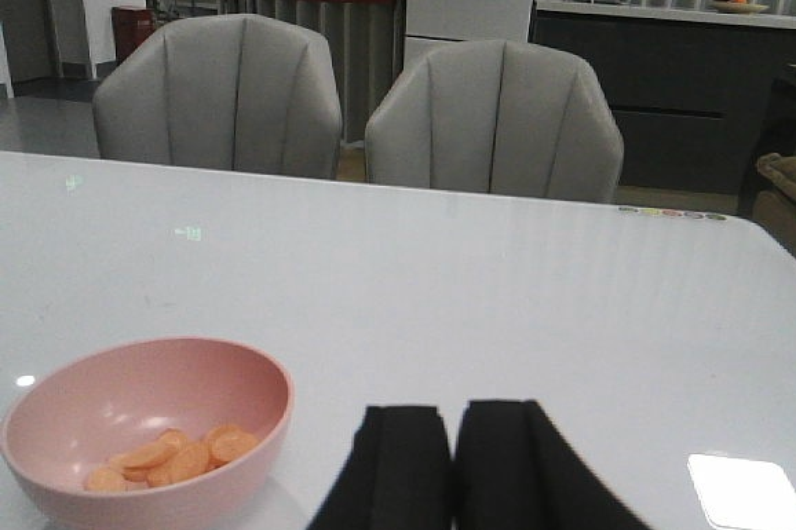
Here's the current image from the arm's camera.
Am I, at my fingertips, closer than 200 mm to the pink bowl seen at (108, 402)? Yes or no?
no

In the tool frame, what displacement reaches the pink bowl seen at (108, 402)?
left 187 mm, then down 132 mm, then forward 230 mm

